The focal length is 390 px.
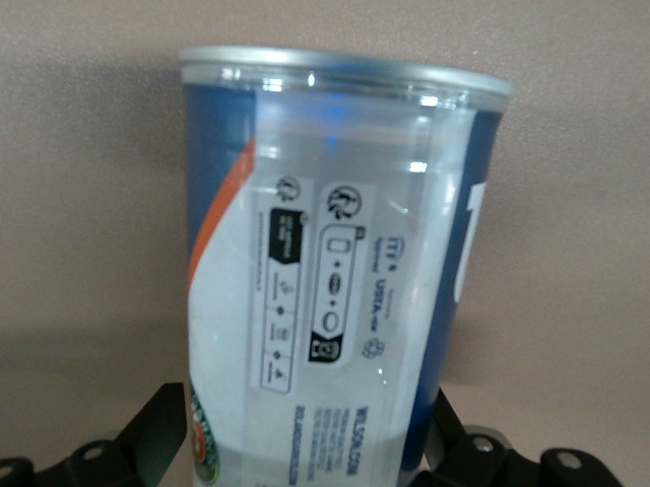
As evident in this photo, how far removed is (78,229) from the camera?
0.482 ft

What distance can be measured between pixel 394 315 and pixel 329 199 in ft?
0.096

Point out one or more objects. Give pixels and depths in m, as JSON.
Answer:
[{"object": "can", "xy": [335, 294], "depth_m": 0.079}]

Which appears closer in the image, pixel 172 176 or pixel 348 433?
pixel 348 433

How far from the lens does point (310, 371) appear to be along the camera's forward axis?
84 millimetres

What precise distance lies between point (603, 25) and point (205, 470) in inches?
6.78

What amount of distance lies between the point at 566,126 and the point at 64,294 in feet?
0.646

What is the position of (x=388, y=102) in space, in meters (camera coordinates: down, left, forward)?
(-0.026, -0.011, 0.071)

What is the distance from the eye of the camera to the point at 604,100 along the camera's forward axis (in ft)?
0.416

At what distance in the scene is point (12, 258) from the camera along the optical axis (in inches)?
5.98

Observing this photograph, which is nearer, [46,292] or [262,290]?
[262,290]

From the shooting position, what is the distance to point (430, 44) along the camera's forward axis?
0.122 m

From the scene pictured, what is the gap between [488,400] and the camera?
171 millimetres

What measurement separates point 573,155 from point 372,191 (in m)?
0.098

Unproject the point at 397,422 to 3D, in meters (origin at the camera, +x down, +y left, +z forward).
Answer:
(0.044, -0.017, 0.096)

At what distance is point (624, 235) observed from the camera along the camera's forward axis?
143 mm

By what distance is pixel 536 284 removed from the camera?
15.1 cm

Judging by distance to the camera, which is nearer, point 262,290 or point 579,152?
point 262,290
